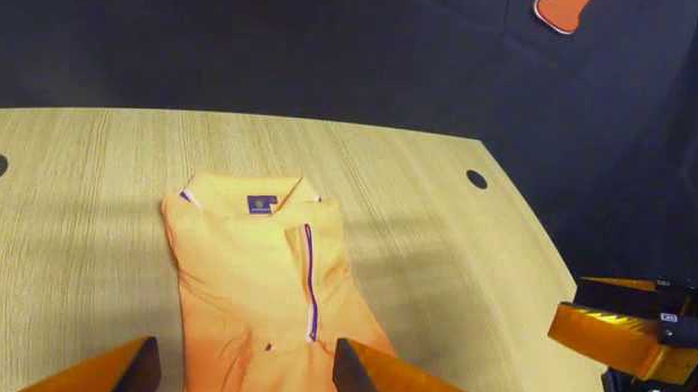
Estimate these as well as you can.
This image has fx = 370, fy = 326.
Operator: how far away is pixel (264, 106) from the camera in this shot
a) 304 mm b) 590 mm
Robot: b)
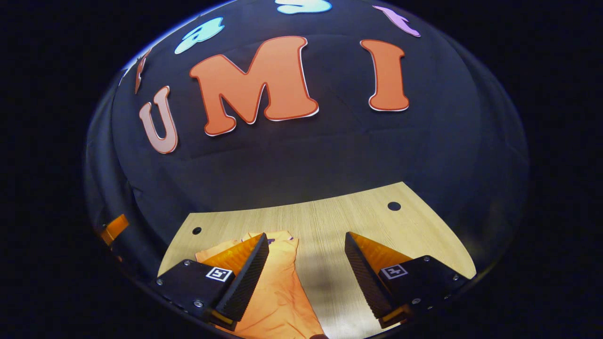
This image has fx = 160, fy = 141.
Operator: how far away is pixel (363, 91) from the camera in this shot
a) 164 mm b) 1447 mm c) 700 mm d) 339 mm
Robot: d)
